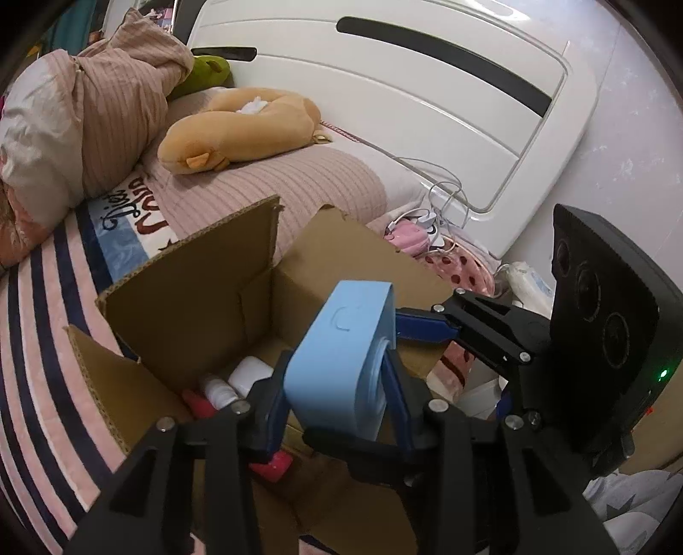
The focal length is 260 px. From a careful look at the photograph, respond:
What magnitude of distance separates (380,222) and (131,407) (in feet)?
1.239

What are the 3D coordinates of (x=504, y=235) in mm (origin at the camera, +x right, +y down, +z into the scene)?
(344, -112, 468)

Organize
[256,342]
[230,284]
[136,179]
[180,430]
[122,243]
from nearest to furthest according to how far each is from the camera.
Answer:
[180,430]
[230,284]
[256,342]
[122,243]
[136,179]

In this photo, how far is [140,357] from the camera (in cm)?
13.1

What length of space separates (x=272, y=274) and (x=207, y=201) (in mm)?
187

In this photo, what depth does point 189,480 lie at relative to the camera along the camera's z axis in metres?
0.055

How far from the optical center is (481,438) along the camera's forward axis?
65mm

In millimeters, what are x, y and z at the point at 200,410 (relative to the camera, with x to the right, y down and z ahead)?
(-128, 110, 195)

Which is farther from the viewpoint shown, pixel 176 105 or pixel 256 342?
pixel 176 105

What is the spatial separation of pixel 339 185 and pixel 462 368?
313mm

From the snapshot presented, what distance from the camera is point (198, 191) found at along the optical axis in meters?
0.324

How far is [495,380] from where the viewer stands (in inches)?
15.32

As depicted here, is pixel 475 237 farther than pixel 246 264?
Yes

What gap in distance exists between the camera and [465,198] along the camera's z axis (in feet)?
1.574

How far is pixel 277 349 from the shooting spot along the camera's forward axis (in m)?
0.272

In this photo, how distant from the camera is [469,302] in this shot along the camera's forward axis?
0.155 meters

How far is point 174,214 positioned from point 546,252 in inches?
30.63

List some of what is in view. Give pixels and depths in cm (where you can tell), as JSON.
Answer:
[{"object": "white bottle", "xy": [252, 372], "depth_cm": 23.8}, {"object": "open cardboard box", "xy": [205, 299], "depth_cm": 16.1}, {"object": "striped bed", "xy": [39, 342]}]
